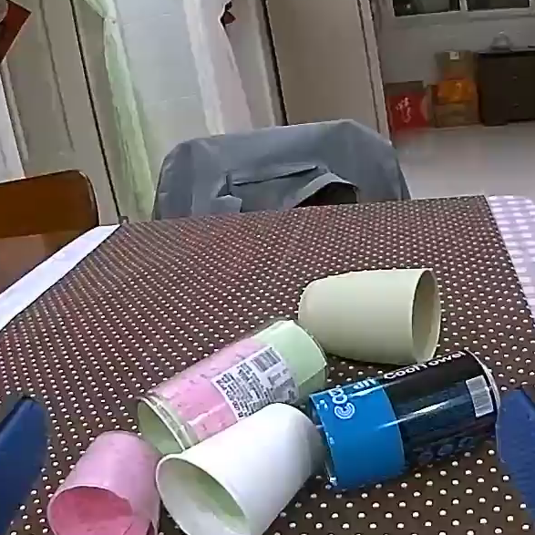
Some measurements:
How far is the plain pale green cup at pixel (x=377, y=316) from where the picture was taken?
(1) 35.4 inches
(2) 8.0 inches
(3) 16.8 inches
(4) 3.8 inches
3
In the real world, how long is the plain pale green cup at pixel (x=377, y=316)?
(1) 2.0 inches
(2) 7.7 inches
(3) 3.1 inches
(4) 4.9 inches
4
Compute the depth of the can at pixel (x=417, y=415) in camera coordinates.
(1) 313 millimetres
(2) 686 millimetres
1
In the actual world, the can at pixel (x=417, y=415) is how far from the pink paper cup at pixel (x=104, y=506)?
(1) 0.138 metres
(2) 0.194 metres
2
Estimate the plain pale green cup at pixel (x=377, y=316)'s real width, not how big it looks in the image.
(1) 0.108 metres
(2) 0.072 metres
2
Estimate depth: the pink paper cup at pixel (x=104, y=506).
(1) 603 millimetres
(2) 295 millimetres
2
